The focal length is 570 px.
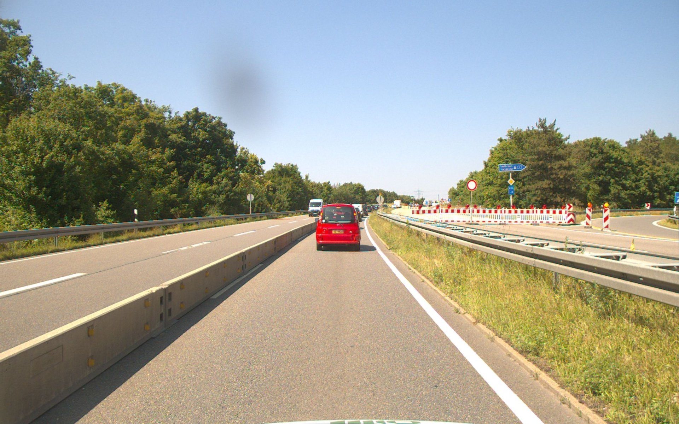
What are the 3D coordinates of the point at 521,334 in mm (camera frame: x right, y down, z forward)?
(1884, 1280, 6089)

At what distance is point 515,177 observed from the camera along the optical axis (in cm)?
7604

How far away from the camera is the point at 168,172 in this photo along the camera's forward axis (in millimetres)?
48173

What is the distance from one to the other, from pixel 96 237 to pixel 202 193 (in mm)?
36365

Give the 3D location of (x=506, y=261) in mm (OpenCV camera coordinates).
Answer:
(2909, 909, 10257)

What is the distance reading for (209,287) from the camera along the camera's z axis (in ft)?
31.4

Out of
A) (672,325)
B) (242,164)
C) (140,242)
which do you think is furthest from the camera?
(242,164)

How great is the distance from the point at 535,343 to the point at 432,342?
123 cm

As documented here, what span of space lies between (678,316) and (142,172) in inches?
1530

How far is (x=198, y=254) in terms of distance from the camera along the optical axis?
61.4 ft

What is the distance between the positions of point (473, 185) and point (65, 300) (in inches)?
1337

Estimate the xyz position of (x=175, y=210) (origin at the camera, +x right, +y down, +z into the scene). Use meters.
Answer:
(-13.75, 0.15, 46.46)

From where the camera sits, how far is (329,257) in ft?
58.5

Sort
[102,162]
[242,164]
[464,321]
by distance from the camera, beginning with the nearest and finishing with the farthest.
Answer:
1. [464,321]
2. [102,162]
3. [242,164]

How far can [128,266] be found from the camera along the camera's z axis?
14.7m

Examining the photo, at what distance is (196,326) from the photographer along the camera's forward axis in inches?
290

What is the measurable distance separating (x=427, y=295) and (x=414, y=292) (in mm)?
337

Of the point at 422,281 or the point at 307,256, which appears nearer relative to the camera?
the point at 422,281

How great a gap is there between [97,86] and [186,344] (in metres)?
58.4

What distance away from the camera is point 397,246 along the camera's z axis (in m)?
21.7

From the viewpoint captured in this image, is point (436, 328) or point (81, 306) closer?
point (436, 328)

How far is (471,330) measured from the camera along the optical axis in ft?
24.1

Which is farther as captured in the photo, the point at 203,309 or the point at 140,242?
the point at 140,242
